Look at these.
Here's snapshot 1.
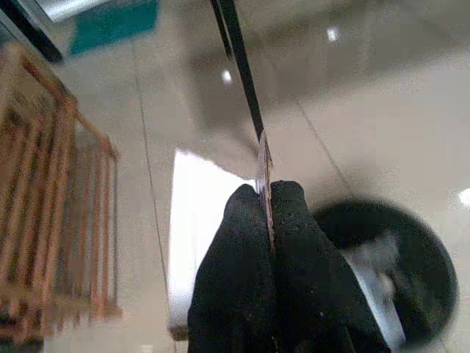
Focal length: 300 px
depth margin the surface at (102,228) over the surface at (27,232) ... 26.4cm
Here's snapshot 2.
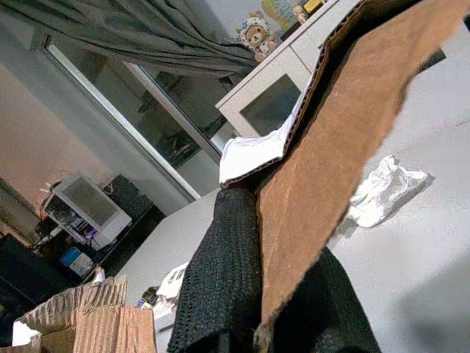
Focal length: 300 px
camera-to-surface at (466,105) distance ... 33.7cm
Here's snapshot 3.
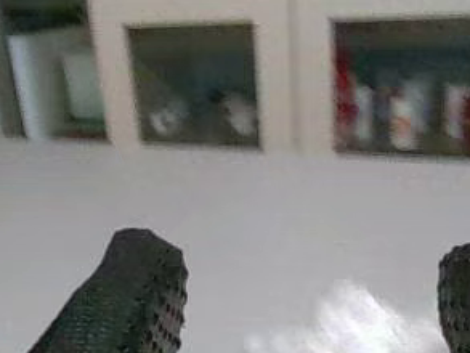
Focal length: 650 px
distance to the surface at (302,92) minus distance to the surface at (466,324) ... 96.4cm
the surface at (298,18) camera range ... 102.5cm
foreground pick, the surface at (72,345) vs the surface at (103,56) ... The surface at (72,345)
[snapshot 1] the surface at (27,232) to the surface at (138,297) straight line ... 32.1cm
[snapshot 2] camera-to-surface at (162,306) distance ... 45.2cm
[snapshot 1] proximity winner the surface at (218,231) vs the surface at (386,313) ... The surface at (218,231)
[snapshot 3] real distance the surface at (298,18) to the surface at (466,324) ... 97.2cm
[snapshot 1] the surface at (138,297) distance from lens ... 80.4cm
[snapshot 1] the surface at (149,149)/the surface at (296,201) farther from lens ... The surface at (149,149)
